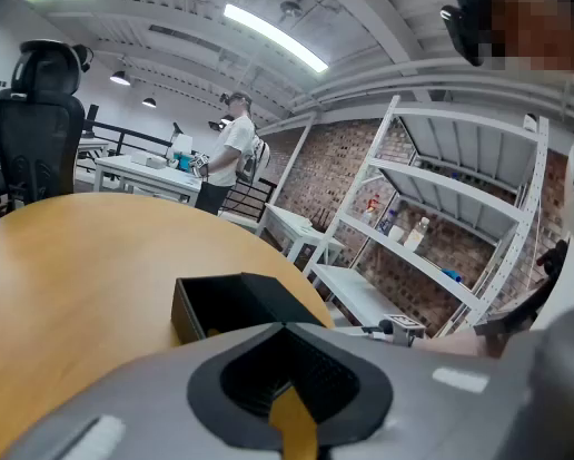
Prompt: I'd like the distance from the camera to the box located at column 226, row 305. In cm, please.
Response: 24.5 cm

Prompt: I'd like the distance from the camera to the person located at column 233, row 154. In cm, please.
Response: 115.7 cm

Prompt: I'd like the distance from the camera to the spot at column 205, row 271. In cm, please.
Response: 35.4 cm

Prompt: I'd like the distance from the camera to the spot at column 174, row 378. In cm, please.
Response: 3.6 cm

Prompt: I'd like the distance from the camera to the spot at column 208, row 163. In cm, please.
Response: 115.9 cm

